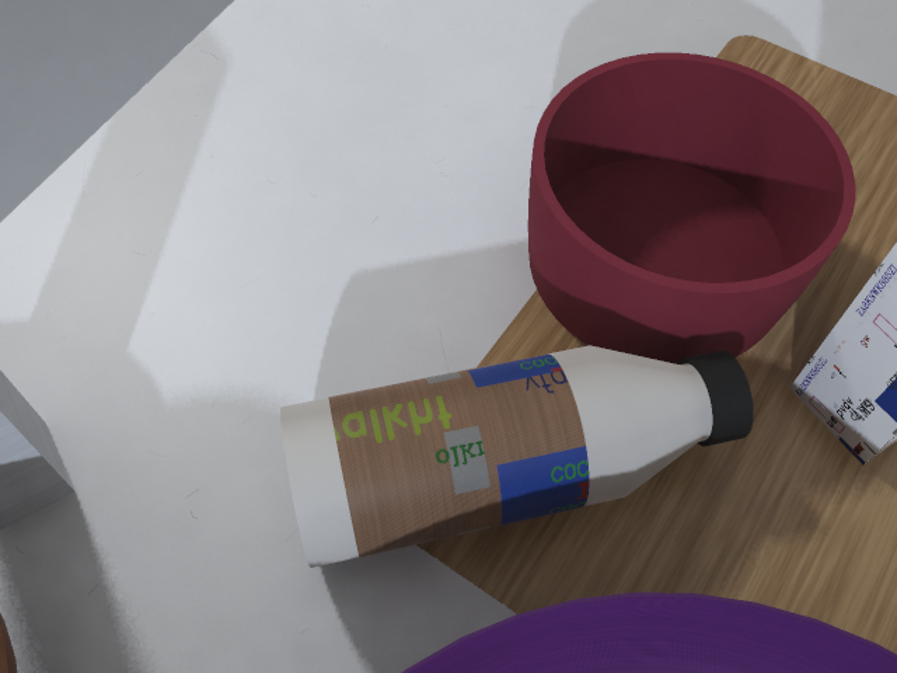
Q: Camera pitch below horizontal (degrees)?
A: 58
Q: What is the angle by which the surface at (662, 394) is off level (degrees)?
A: 25
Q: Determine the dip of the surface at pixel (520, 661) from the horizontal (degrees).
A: 59
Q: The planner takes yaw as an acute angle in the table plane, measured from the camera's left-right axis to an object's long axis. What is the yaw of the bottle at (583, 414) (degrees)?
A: 13
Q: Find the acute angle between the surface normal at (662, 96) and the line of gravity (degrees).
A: 87
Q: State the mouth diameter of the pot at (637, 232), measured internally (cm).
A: 10.3
